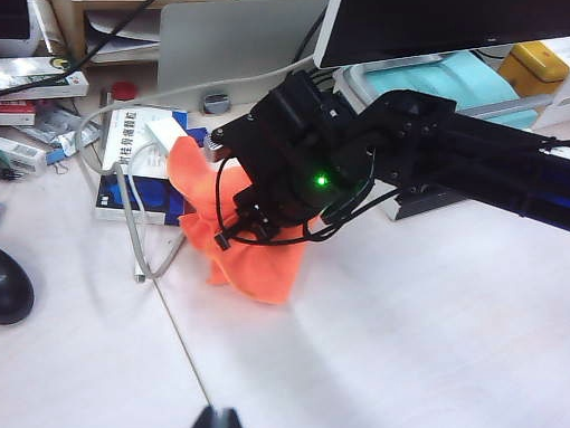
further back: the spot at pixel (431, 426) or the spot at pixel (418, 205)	spot at pixel (418, 205)
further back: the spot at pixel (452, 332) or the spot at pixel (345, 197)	spot at pixel (452, 332)
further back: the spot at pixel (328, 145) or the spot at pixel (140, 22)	spot at pixel (140, 22)
